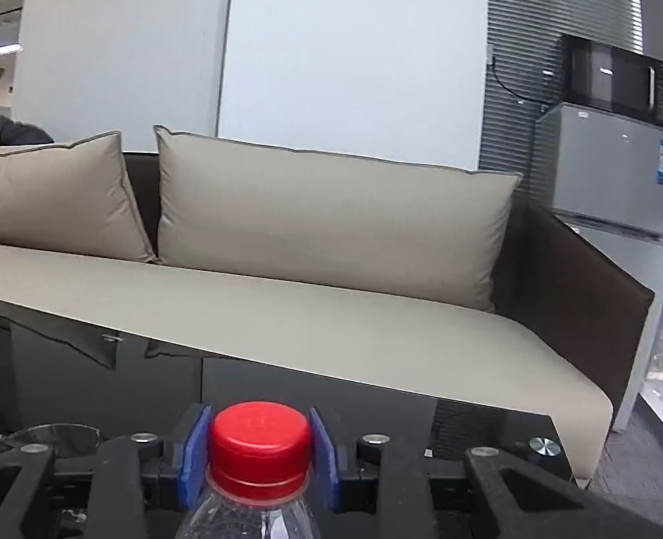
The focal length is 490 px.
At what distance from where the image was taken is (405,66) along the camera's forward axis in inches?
67.44

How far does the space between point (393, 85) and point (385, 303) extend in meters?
0.92

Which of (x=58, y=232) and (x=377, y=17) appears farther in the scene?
(x=377, y=17)

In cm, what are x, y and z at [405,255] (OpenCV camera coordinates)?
(21.1, -4.0, 142.1)

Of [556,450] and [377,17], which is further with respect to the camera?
[377,17]

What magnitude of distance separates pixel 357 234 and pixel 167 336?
75.4cm

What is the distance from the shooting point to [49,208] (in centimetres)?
125.9

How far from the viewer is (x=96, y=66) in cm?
191.9

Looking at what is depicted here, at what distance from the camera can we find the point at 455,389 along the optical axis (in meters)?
0.78

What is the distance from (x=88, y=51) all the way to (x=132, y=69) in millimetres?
278

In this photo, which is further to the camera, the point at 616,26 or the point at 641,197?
the point at 616,26

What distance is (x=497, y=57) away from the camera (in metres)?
1.97

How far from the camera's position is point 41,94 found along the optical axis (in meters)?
1.98

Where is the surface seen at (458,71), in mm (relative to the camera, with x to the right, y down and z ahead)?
(479, -717, 1680)

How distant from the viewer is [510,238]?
1.50m

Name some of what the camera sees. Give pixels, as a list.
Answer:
- cap (259, 443)

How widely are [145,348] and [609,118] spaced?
160.5 cm

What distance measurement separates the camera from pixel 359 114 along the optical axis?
177.5 cm
